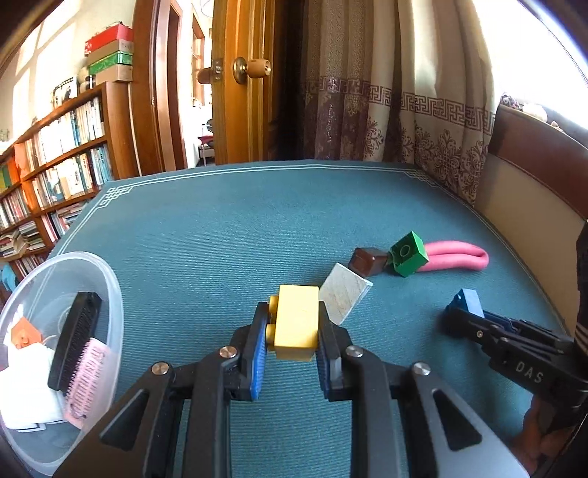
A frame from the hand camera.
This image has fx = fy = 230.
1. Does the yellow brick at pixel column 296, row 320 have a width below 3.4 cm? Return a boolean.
true
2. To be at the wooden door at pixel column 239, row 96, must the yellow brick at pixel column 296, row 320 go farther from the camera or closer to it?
farther
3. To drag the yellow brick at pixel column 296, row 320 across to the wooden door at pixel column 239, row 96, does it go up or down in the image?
up
